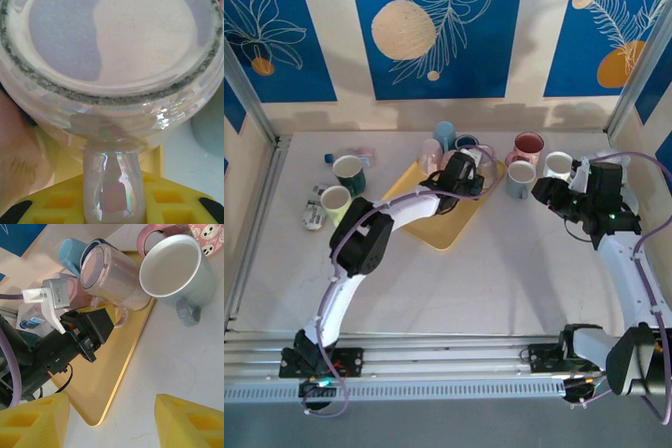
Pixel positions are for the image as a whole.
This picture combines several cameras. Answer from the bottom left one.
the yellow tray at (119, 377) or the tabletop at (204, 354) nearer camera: tabletop
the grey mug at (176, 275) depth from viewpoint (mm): 228
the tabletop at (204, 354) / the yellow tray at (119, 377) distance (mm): 158
